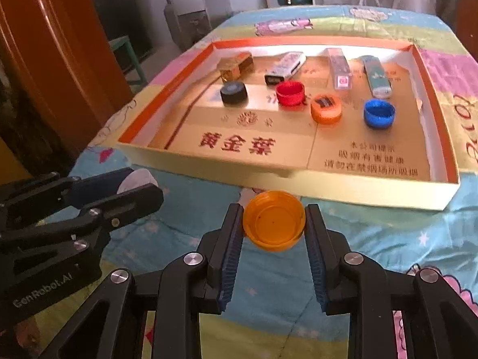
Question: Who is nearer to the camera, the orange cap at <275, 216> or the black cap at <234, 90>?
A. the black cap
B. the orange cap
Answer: B.

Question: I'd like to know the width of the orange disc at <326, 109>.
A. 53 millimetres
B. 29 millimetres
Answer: B.

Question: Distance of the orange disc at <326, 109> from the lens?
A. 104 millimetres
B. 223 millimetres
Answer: B.

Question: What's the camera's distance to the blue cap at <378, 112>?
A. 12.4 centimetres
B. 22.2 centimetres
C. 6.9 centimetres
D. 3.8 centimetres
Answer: B.

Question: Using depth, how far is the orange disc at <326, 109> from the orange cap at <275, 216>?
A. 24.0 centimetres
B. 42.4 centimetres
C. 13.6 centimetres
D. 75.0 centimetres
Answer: C.

